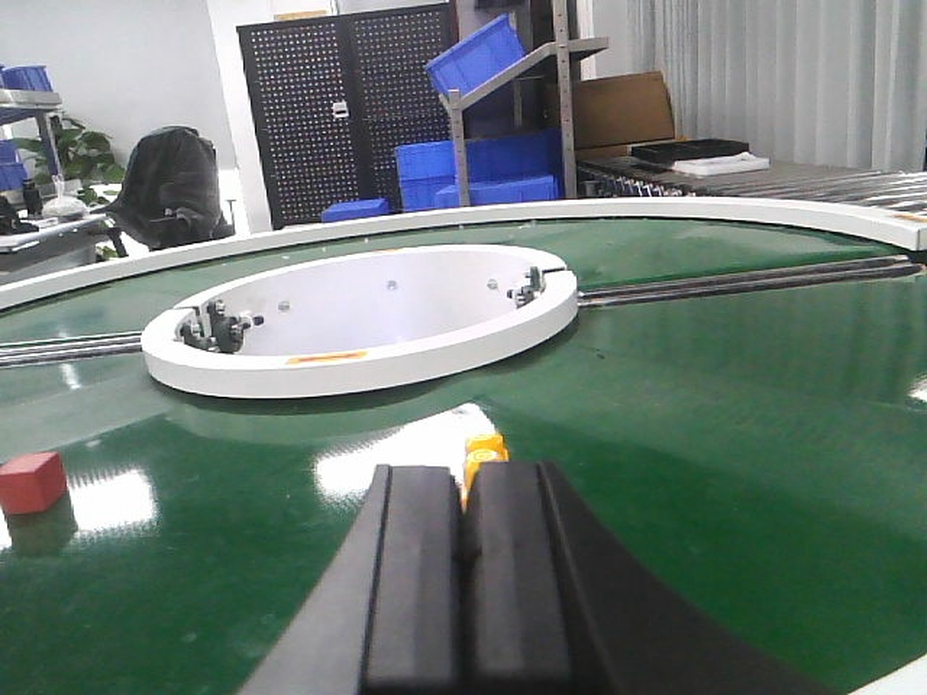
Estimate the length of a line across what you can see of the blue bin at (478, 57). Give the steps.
Actual size ≈ 36.8 cm
Edges: (433, 86), (517, 33)
Apparent size = √((517 - 433)² + (86 - 33)²) = 99 px
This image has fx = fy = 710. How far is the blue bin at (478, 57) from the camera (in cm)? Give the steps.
Distance = focal length × actual size / apparent size = 710 × 36.8 / 99 = 263.9 cm
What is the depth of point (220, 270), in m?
1.572
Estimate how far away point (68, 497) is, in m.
0.557
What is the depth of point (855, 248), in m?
1.119
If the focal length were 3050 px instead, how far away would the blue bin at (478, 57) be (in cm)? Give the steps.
Distance = focal length × actual size / apparent size = 3050 × 36.8 / 99 = 1133.7 cm
